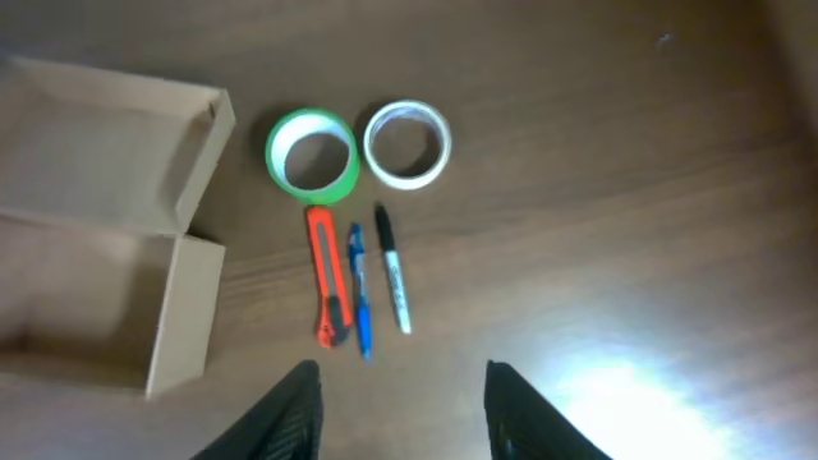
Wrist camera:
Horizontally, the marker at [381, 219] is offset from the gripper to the left.
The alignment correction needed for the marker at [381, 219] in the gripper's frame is 1.1 in to the left and 4.2 in down.
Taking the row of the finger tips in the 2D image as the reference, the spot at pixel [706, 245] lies above it.
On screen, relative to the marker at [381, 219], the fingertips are lower.
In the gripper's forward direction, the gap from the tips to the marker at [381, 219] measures 13.6 in.
